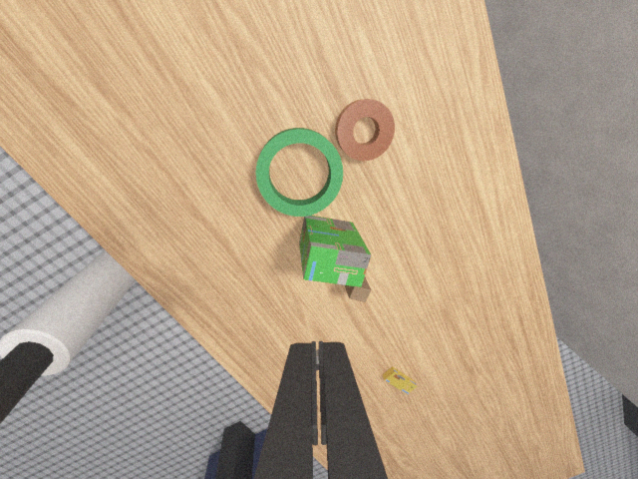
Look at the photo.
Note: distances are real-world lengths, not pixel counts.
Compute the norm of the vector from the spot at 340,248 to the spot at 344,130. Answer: About 0.14 m.
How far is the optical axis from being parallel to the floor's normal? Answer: About 26 deg.
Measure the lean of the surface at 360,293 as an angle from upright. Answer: About 88 deg.
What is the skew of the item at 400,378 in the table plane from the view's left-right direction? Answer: About 42 deg.
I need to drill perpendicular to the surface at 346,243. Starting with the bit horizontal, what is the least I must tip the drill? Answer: About 0 deg.
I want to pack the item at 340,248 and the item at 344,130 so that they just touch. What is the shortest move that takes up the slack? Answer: About 0.09 m.
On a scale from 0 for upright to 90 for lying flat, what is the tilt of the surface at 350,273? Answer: About 90 deg.
